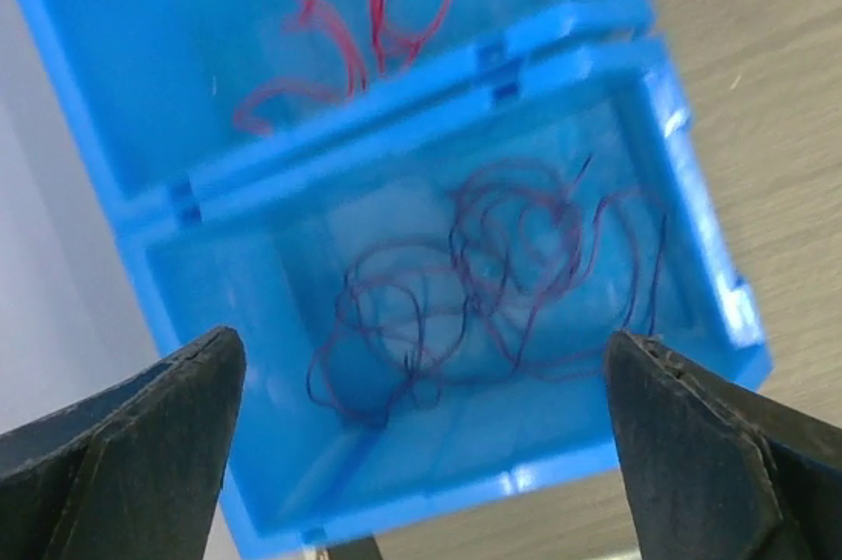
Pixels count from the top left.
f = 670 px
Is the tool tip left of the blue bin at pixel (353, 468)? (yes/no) No.
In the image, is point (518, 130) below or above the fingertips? Above.
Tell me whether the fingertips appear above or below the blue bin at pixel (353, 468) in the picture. Above.
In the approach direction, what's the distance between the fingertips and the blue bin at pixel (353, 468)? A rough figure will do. 5 centimeters.
